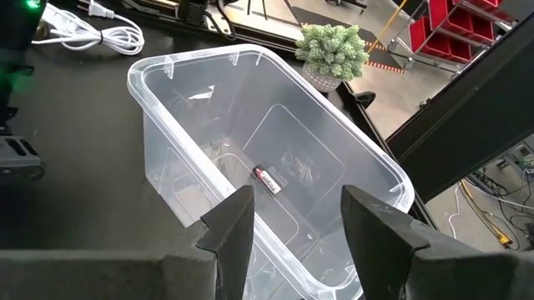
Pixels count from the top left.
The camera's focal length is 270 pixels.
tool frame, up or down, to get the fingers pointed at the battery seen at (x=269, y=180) Down
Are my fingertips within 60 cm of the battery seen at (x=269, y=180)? Yes
